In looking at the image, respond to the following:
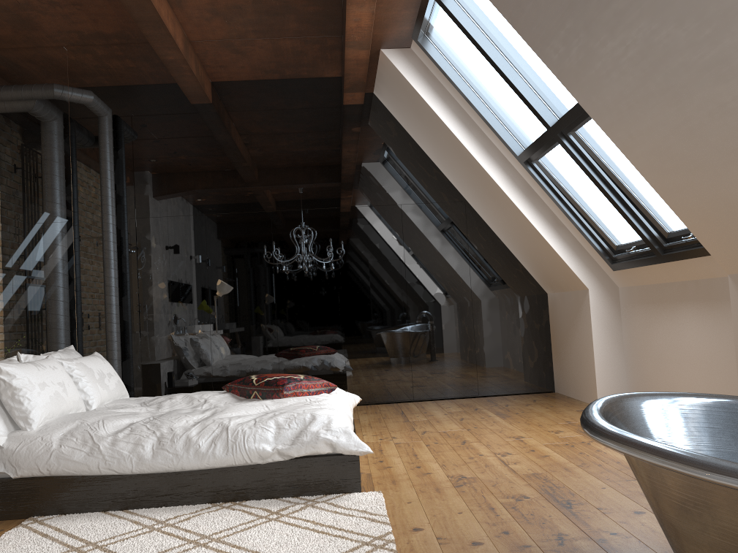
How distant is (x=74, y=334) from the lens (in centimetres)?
548

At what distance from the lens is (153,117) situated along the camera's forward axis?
6.56m

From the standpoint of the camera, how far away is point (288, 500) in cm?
319

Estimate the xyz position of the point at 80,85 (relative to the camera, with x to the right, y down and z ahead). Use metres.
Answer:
(-2.88, -1.92, 6.49)

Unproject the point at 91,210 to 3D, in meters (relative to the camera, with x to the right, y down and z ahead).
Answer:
(-2.77, -0.66, 6.48)

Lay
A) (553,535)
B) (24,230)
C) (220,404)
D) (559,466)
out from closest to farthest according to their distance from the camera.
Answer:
(553,535)
(559,466)
(220,404)
(24,230)

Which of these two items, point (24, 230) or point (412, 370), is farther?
point (412, 370)

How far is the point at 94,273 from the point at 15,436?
3390 millimetres

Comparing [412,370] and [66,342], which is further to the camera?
[412,370]

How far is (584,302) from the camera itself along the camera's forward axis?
5683 mm

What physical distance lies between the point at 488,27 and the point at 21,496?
3.94m

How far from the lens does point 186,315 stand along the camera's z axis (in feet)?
21.2

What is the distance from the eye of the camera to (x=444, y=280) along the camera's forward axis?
6.60 m

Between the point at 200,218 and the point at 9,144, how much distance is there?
7.11 feet

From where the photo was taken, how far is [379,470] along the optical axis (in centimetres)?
375

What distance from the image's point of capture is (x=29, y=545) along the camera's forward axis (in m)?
2.76

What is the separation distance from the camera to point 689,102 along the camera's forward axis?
112 inches

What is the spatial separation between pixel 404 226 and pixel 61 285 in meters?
3.21

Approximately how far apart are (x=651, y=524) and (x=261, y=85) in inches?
216

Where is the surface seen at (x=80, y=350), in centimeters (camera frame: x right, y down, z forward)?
(-284, 73, 639)

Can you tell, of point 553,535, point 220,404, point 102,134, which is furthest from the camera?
point 102,134

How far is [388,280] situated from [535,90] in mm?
2651

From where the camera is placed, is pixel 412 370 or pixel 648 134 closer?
pixel 648 134
